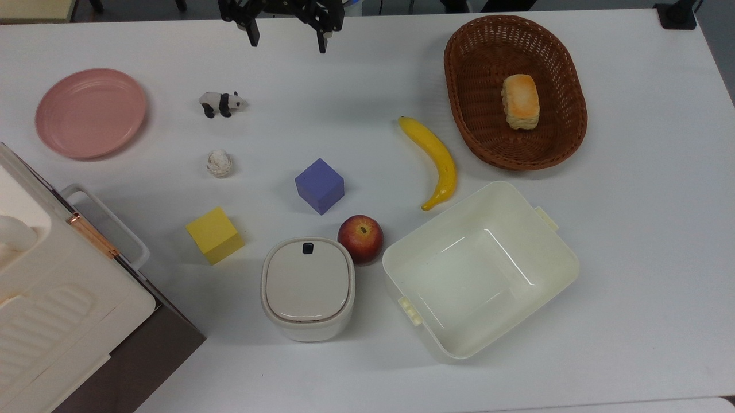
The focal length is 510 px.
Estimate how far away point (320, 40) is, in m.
0.652
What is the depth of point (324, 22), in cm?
62.9
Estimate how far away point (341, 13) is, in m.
0.629
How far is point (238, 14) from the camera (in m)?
0.638
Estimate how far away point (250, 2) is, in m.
0.624
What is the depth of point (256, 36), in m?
0.680
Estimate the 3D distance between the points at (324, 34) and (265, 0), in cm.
8.5
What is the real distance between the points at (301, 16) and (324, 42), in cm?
5.7
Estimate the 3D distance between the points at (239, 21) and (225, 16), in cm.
1.6
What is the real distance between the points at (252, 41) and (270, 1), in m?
0.081
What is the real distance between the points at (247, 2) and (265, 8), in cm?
3.8
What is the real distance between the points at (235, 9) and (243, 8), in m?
0.010
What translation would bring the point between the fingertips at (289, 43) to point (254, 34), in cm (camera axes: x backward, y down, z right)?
1.3, -0.7, -4.4
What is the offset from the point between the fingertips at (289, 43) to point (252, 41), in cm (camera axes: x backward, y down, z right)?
1.0, 0.0, -4.6
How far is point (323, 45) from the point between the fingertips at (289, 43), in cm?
5.1
